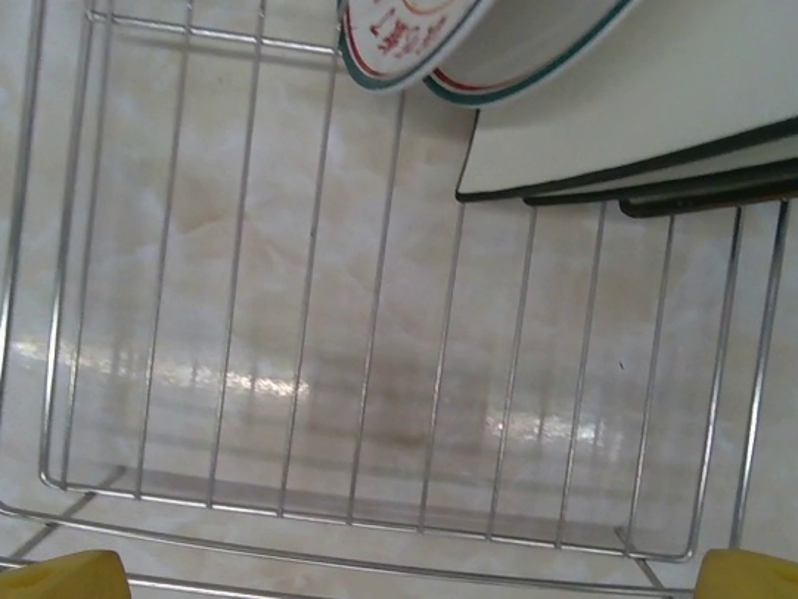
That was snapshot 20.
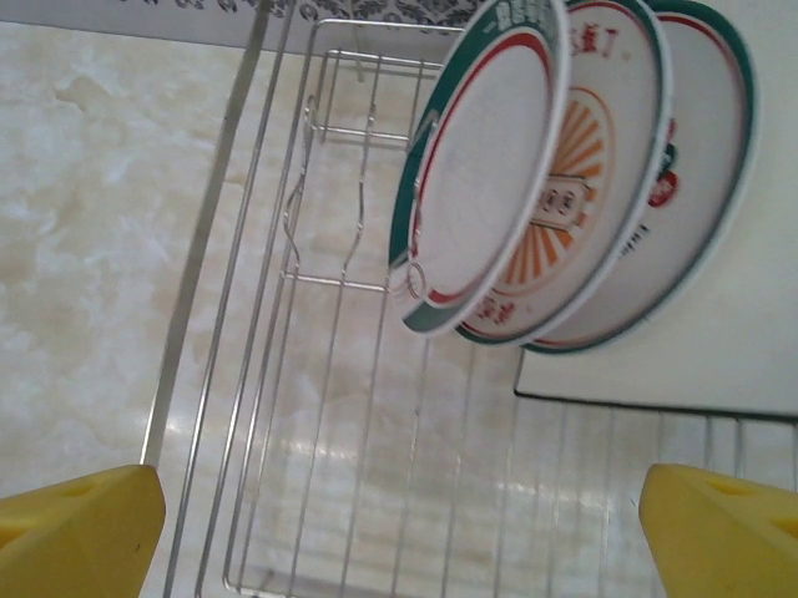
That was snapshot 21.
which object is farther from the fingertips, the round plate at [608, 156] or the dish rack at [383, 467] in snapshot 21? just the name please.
The dish rack.
